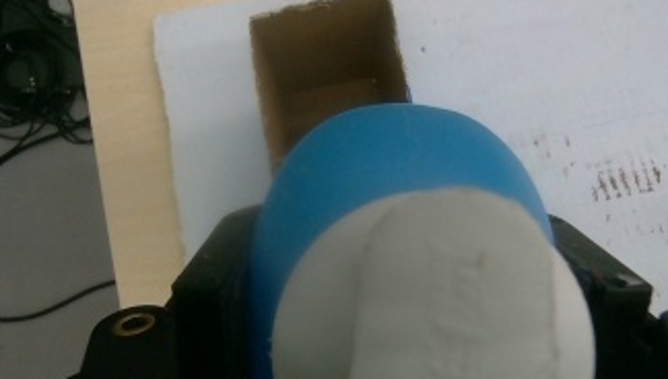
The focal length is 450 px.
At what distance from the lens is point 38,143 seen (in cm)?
110.8

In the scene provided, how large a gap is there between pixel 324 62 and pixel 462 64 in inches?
6.03

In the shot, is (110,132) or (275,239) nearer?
(275,239)

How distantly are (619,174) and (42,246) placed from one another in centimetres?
119.2

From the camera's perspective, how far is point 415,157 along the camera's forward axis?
0.244 ft

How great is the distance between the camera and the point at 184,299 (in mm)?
71

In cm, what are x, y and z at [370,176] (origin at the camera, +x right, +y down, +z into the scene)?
(0.6, -0.2, 7.2)

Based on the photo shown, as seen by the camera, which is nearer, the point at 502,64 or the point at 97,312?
the point at 502,64

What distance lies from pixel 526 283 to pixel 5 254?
4.359ft

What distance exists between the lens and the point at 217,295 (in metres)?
0.071

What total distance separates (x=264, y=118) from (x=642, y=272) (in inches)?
15.65

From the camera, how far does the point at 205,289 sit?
7.1 centimetres

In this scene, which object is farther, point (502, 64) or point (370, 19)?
point (502, 64)

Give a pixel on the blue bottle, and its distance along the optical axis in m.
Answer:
[403, 268], 0.057 m

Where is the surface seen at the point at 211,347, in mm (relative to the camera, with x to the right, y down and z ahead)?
(-20, 26, 73)

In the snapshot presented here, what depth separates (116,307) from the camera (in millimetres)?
1060

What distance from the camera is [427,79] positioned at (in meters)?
0.459

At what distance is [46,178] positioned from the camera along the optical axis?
43.25 inches
